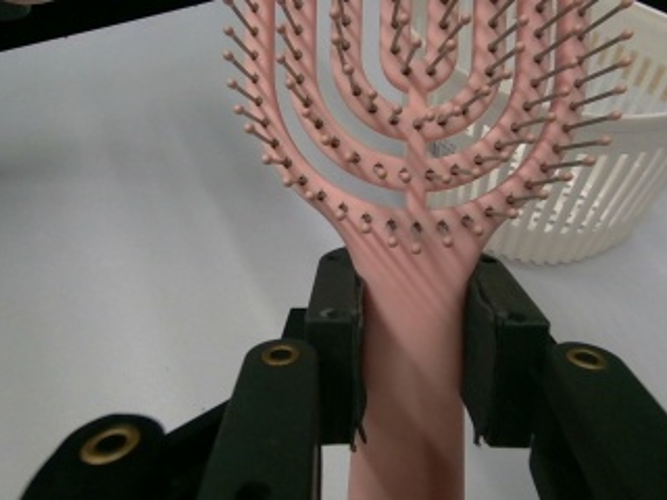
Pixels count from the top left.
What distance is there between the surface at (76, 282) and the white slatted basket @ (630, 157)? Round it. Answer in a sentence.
As the crow flies, the surface at (76, 282) to the white slatted basket @ (630, 157) is 28 cm.

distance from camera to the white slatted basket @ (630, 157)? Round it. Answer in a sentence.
From the lens, the white slatted basket @ (630, 157) is about 17 cm away.

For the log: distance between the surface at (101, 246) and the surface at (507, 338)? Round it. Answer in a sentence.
A straight line from the surface at (101, 246) to the surface at (507, 338) would be 26 cm long.

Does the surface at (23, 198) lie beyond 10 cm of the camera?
yes

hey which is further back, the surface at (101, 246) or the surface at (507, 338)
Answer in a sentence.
Between the surface at (101, 246) and the surface at (507, 338), the greater distance from the camera belongs to the surface at (101, 246).

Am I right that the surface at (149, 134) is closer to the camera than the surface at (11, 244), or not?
no

